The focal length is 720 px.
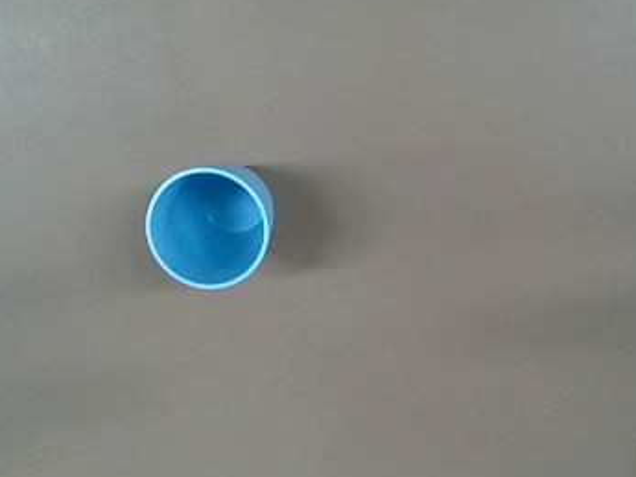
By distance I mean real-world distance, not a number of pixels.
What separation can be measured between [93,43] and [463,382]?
391 mm

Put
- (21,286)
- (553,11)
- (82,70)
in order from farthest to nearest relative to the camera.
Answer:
1. (21,286)
2. (82,70)
3. (553,11)

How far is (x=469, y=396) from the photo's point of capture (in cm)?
58.1

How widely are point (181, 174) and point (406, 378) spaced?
0.26 m

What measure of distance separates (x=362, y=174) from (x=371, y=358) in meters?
0.15

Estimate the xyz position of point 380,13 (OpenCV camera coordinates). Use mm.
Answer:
(46, -163, 521)

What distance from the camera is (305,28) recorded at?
20.73 inches

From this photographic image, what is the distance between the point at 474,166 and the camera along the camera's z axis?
54.0 cm

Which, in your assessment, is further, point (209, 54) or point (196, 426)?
point (196, 426)

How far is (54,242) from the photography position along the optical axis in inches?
22.66

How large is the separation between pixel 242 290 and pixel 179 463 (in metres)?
0.17

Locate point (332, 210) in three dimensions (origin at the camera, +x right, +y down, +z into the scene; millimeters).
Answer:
(12, -21, 555)

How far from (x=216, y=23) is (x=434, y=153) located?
0.616 ft

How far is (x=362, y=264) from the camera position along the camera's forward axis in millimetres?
563

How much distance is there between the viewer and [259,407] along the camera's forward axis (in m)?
0.59

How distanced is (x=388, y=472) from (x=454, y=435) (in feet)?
0.21

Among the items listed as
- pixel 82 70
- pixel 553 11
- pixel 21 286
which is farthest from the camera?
pixel 21 286

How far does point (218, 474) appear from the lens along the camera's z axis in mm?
612

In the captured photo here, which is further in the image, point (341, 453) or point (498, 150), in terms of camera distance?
point (341, 453)

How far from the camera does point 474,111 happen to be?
53.1 centimetres

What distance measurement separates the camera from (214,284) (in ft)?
1.53

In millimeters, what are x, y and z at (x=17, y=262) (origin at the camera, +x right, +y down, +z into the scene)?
(-242, 20, 581)
